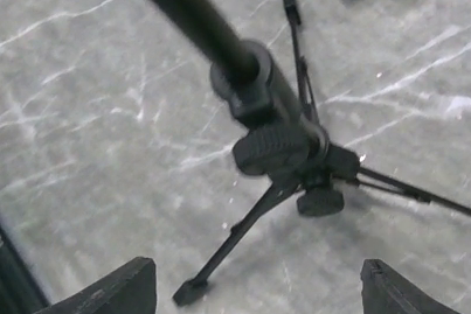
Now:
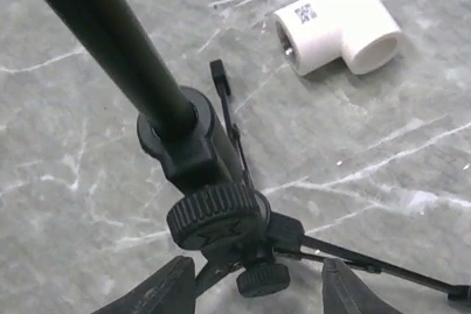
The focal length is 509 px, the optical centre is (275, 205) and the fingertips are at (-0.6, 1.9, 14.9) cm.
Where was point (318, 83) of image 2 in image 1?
out of view
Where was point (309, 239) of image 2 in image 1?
[362, 169]
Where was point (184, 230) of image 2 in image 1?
[245, 161]
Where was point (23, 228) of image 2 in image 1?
[101, 156]
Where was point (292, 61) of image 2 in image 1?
out of view
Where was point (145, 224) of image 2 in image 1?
[205, 145]
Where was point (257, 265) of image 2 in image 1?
[315, 190]
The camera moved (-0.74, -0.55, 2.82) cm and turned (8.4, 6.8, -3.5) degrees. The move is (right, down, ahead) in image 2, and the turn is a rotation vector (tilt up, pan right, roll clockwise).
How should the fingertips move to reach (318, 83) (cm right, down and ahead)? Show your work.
Match in image 1: out of view, so can't triangulate
Estimated depth ≈ 29.4 cm
Right of the camera = (x - centre x) · depth / focal length = (318 - 275) · 29.4 / 509 = 2.5 cm
Down from the camera = (y - centre y) · depth / focal length = (83 - 205) · 29.4 / 509 = -7.0 cm
From the fingertips = (right, down, depth) - fingertips = (2.5, -7.0, 29.4) - (-0.6, 1.9, 14.9) = (3.1, -8.9, 14.5) cm
Would closing now pinch that exact spot? no
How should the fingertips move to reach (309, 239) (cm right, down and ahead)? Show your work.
Match in image 1: (362, 169)
Lens distortion: small
With the camera's turn undone = (362, 169) rotated by (-8.4, -6.8, 3.5) degrees = (301, 247)
Shift in x = 301 - 309 = -8 px, too small to triangulate
Estimated depth ≈ 24.9 cm
Right of the camera = (x - centre x) · depth / focal length = (309 - 275) · 24.9 / 509 = 1.7 cm
Down from the camera = (y - centre y) · depth / focal length = (239 - 205) · 24.9 / 509 = 1.7 cm
From the fingertips = (right, down, depth) - fingertips = (1.7, 1.7, 24.9) - (-0.6, 1.9, 14.9) = (2.3, -0.2, 10.0) cm
Would closing now pinch that exact spot? no
